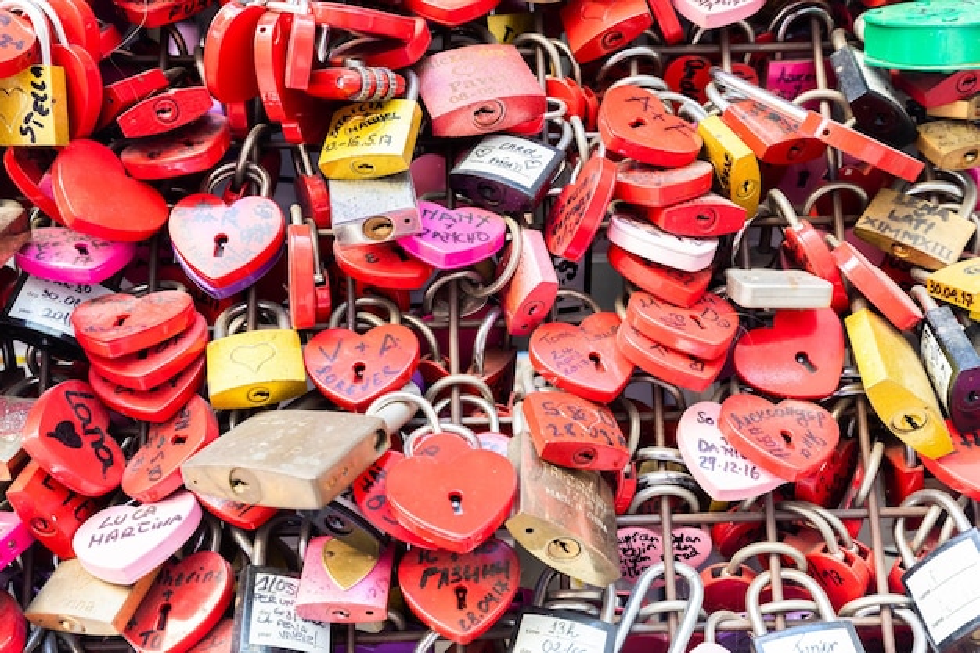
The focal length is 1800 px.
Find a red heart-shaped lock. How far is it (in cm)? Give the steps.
Pixel: (453, 497)
Endpoints: (389, 501), (515, 490)
Size in pixels = sqrt((515 - 389)^2 + (501 - 490)^2) = 126 px
Actual size: about 3.7 cm
Depth = focal length * actual size / size in pixels = 1800 * 3.7 / 126 = 52.9 cm
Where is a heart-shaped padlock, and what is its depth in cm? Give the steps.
Pixel: (135, 537)
Endpoints: (79, 561), (199, 509)
Size in pixels = sqrt((199 - 79)^2 + (561 - 509)^2) = 131 px
Actual size: about 4.0 cm
Depth = focal length * actual size / size in pixels = 1800 * 4.0 / 131 = 55.0 cm
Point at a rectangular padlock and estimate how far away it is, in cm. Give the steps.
Pixel: (288, 458)
Endpoints: (183, 476), (389, 440)
Size in pixels = sqrt((389 - 183)^2 + (476 - 440)^2) = 209 px
Actual size: about 6.0 cm
Depth = focal length * actual size / size in pixels = 1800 * 6.0 / 209 = 51.7 cm
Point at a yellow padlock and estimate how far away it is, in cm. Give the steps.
Pixel: (896, 382)
Endpoints: (853, 307), (938, 456)
Size in pixels = sqrt((938 - 853)^2 + (456 - 307)^2) = 172 px
Actual size: about 5.3 cm
Depth = focal length * actual size / size in pixels = 1800 * 5.3 / 172 = 55.5 cm
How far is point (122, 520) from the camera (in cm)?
55.2
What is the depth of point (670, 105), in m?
0.623
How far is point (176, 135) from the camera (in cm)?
60.1
